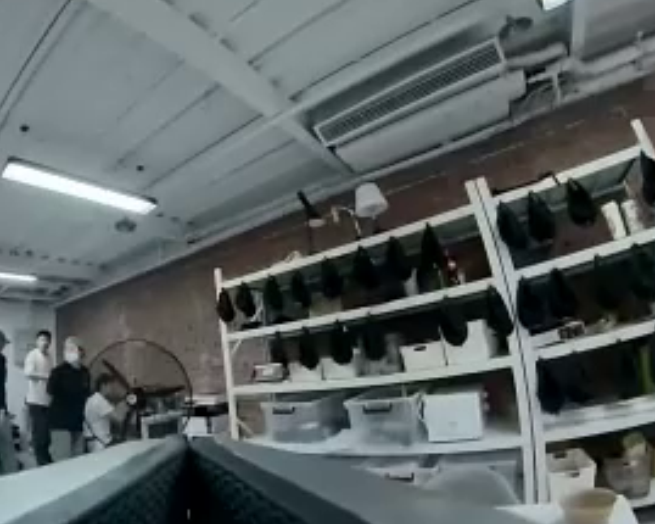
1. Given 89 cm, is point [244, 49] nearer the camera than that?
No.
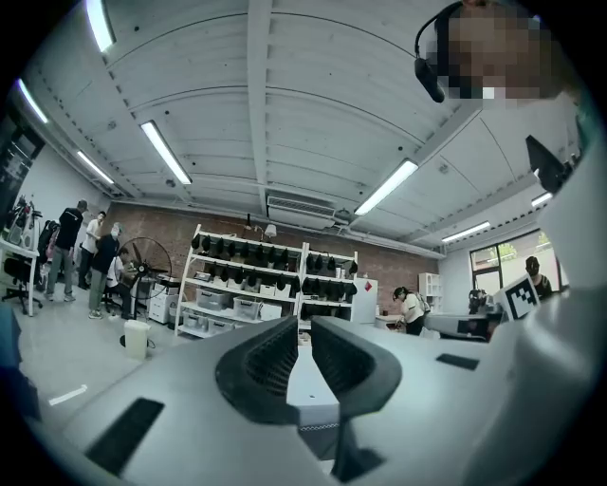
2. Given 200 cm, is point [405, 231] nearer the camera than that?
No.
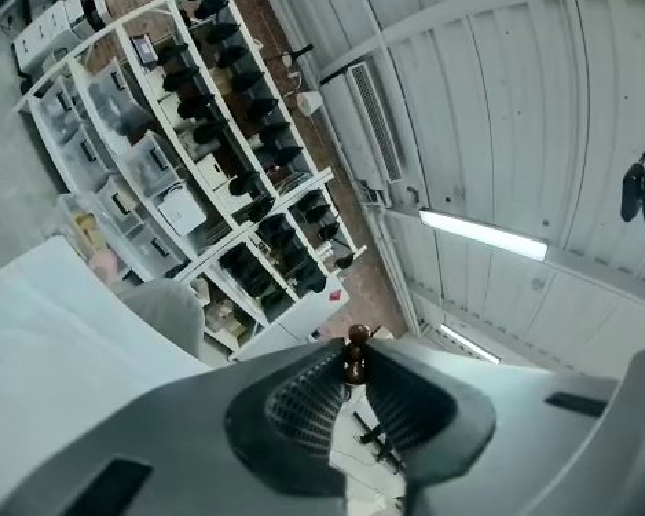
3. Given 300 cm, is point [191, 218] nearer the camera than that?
Yes.
